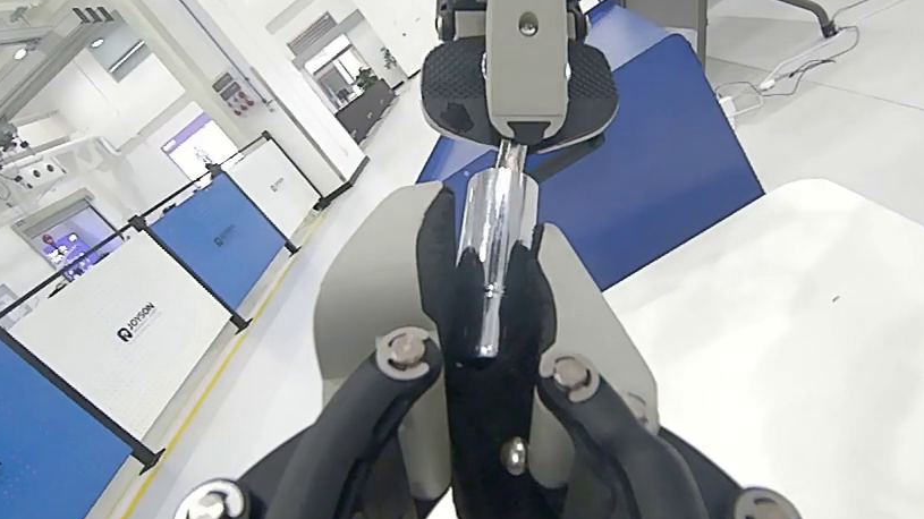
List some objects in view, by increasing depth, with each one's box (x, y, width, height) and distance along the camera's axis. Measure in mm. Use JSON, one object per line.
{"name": "blue partition panel", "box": [421, 3, 342, 286], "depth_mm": 665}
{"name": "white partition panel", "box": [11, 233, 218, 204], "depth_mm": 3419}
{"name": "blue partition panel", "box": [150, 172, 135, 140], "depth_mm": 4716}
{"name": "white partition panel", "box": [227, 142, 93, 98], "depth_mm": 5807}

